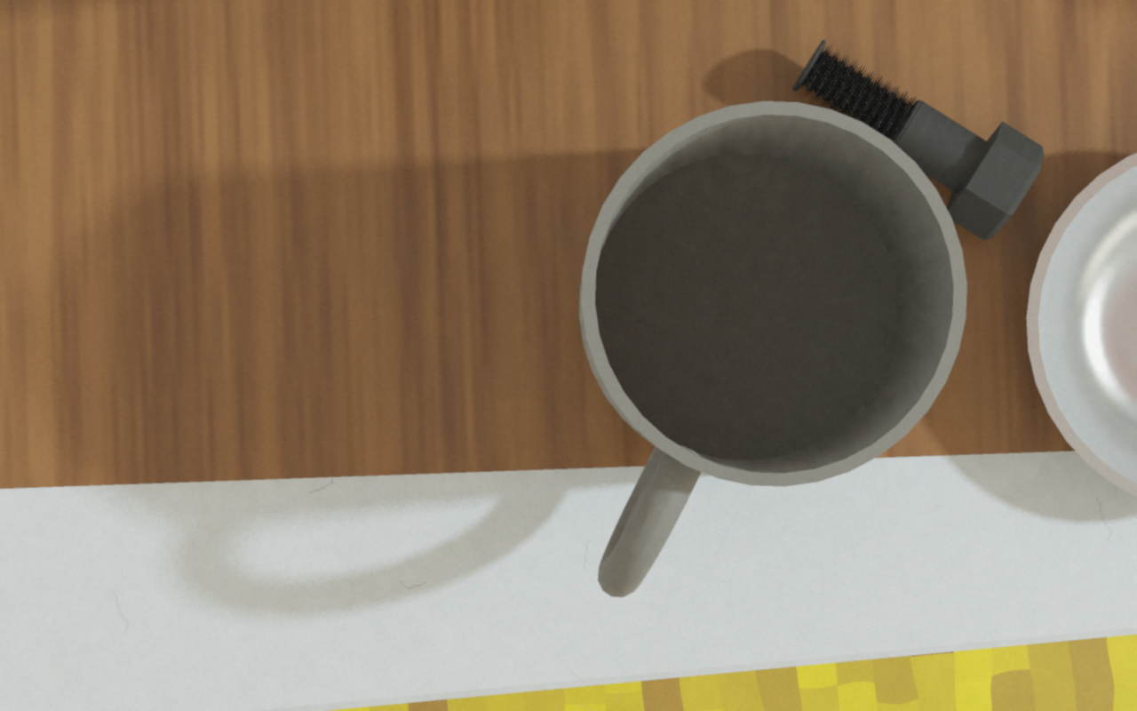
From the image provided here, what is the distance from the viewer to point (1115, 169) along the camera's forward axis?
2.158ft

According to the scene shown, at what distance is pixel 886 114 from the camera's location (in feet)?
2.178

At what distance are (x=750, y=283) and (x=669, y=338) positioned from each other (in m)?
0.026

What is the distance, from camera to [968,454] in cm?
68.0

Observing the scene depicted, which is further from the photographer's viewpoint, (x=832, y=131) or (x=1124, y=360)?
(x=1124, y=360)

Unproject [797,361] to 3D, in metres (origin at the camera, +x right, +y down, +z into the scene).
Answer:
(0.060, 0.002, 0.676)

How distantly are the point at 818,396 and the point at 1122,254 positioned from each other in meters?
0.088

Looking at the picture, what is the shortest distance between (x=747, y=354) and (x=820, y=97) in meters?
0.071

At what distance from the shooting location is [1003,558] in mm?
680

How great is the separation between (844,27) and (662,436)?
0.511 feet

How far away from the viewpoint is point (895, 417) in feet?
1.942

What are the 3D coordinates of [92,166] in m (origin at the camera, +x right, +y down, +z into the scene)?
(-0.125, -0.050, 0.681)

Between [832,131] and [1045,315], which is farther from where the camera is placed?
[1045,315]

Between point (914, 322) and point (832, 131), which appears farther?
point (914, 322)

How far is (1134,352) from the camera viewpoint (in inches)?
26.64

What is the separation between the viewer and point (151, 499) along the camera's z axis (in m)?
0.680

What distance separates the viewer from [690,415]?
2.219 feet

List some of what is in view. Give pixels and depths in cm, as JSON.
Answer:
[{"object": "mug", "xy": [765, 307], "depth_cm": 67.7}]
